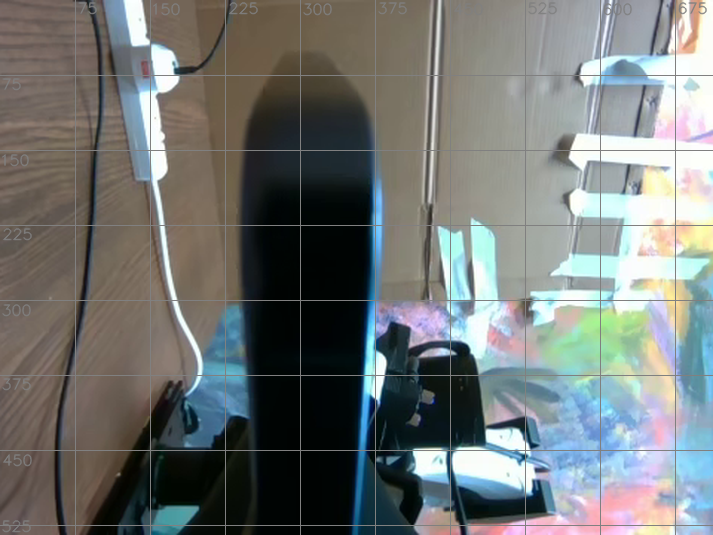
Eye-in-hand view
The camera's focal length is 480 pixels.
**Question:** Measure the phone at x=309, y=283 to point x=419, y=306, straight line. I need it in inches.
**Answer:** 42.1

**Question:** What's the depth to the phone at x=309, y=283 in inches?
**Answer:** 2.0

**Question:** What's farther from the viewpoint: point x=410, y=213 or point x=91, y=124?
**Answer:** point x=410, y=213

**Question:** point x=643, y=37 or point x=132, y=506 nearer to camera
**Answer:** point x=132, y=506

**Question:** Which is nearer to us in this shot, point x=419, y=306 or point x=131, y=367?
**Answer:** point x=131, y=367

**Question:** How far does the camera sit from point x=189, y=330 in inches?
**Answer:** 29.7

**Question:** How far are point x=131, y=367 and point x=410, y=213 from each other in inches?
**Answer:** 25.7

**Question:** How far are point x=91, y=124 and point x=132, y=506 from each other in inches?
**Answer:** 15.2

